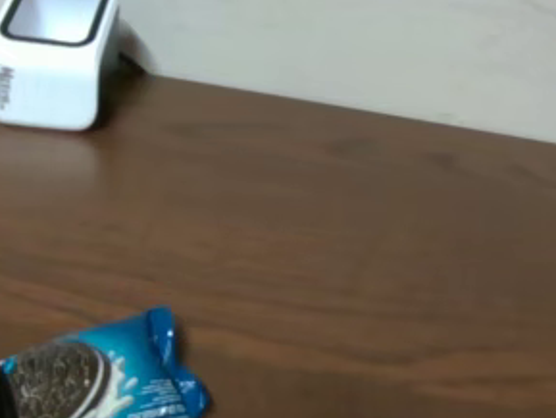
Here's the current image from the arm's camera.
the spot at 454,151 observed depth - 55.3cm
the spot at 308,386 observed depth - 31.1cm
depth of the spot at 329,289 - 37.6cm
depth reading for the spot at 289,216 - 43.6cm
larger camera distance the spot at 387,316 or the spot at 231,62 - the spot at 231,62
